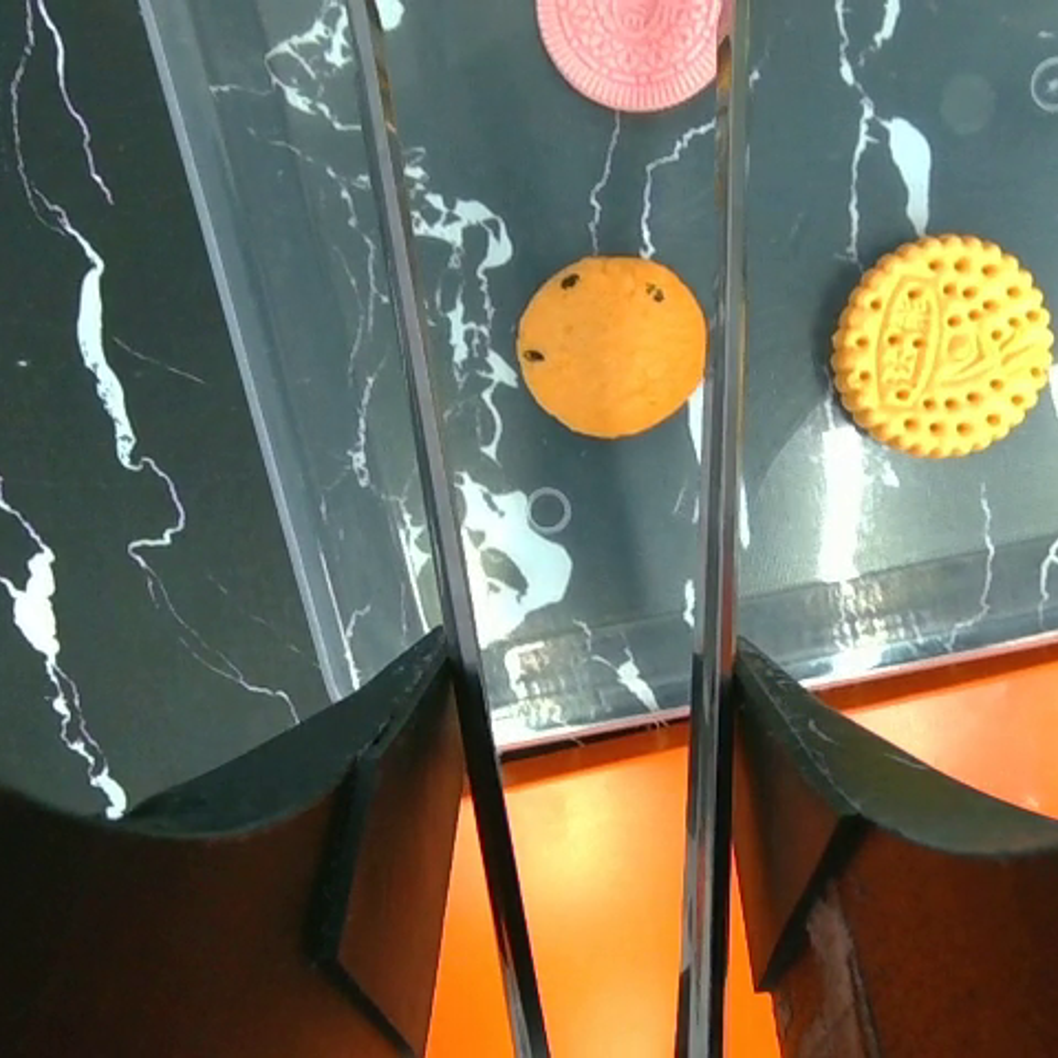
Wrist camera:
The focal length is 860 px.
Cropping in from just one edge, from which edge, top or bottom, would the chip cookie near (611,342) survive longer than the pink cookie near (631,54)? top
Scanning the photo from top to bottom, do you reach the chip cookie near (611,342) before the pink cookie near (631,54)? no
